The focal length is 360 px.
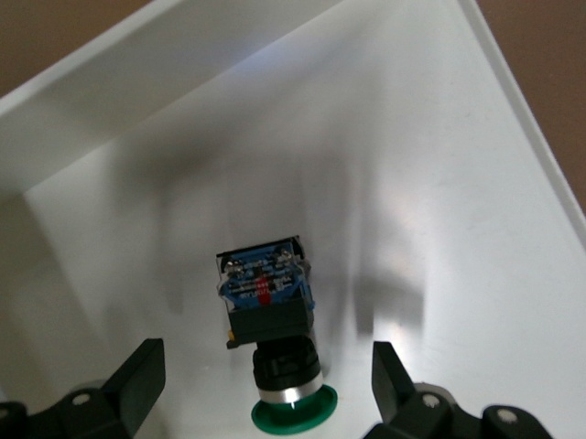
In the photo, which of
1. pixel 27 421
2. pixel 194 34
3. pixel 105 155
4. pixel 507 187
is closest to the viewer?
pixel 27 421

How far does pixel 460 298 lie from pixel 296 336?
8.0cm

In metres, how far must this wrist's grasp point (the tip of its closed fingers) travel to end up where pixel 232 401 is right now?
0.04

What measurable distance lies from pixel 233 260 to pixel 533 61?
18.0 cm

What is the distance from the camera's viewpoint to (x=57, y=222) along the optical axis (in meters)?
0.19

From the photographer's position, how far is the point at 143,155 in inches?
7.01

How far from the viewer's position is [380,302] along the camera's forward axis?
0.17 m

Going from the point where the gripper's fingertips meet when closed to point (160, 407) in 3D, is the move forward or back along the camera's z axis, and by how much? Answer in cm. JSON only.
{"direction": "forward", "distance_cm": 2.3}

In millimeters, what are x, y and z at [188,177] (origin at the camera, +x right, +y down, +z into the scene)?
(-53, -21, 176)

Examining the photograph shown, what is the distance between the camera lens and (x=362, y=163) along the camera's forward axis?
167 mm

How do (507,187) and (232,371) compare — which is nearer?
(507,187)

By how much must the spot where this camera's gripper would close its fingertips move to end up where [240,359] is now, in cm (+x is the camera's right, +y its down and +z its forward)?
(-1.7, 1.1, 1.6)

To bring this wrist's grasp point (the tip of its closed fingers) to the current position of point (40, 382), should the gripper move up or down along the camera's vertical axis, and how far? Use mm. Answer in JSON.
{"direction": "down", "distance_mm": 29}

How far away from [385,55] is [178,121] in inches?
4.10

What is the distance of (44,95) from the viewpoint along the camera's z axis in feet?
0.40

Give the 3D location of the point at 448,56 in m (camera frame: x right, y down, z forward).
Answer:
(0.069, -0.075, 0.159)

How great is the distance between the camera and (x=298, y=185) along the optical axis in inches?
6.72

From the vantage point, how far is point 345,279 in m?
0.17

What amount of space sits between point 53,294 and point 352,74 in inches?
7.54

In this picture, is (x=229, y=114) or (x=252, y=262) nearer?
(x=252, y=262)

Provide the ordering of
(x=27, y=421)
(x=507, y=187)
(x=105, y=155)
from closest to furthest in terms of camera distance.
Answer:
(x=27, y=421)
(x=507, y=187)
(x=105, y=155)

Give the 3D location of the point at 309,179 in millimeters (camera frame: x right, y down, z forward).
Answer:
(7, -20, 170)

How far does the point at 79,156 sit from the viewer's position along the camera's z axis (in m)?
0.18

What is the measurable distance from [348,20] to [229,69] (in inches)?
2.37

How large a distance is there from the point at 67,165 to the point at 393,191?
0.538ft

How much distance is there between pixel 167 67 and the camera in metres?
0.14
